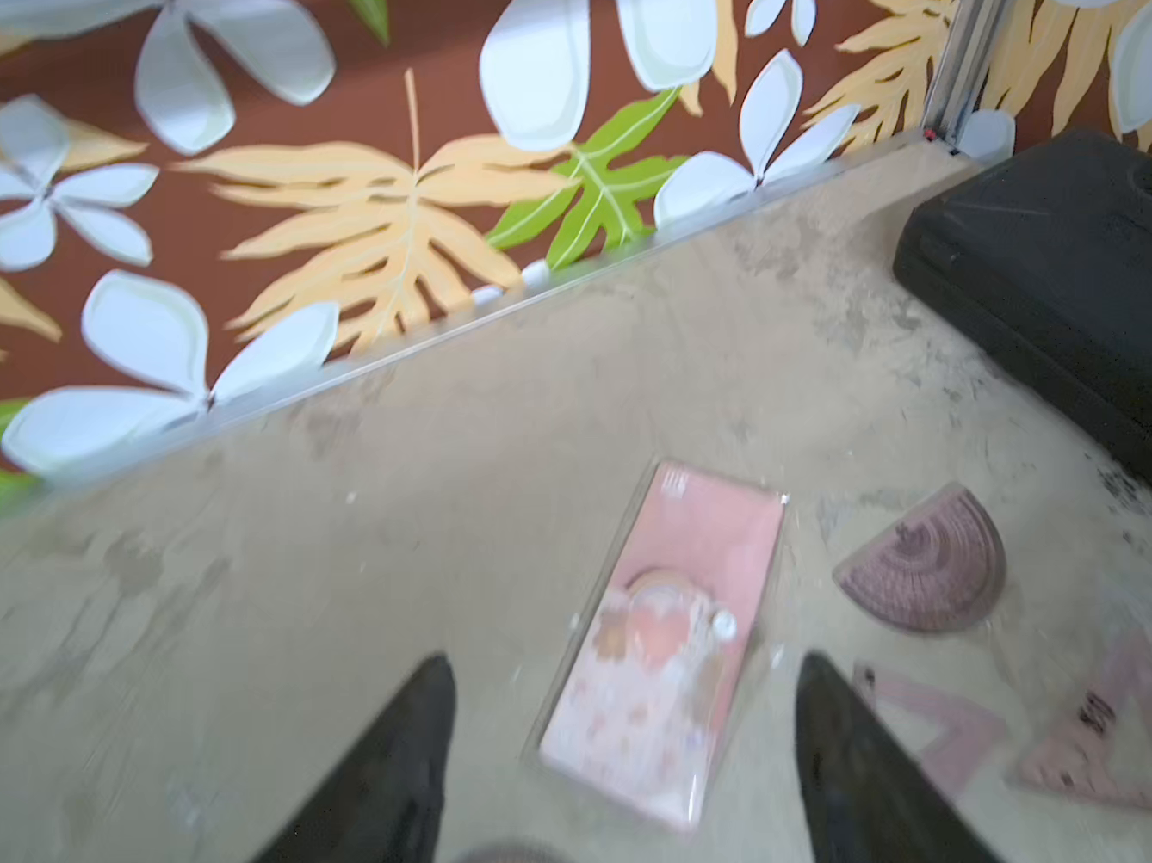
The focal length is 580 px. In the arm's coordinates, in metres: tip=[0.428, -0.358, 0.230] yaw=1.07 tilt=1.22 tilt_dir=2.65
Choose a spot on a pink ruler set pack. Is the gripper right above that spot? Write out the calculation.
Pink ruler set pack: pixel (642, 707)
Going straight down, the gripper lands at: (651, 844)
Offset right in the picture ≈ -0.002 m
Offset up in the picture ≈ 0.050 m
Picture right, in the arm's axes = (cos(yaw), sin(yaw)) = (cos(1.07), sin(1.07)) = (0.480, 0.877)
Picture up, in the arm's axes = (-sin(yaw), cos(yaw)) = (-0.877, 0.480)
Move = offset right * picture right + offset up * picture up = -0.002 * (0.480, 0.877) + 0.050 * (-0.877, 0.480) = (-0.045, 0.022) m
Goal = tip + move = (0.428, -0.358) + (-0.045, 0.022) = (0.383, -0.336) m
Length of the move = sqrt((-0.045)^2 + 0.022^2) = 0.050 m
Lined up (within 0.02 m)? 0.050 >= 0.02, so no
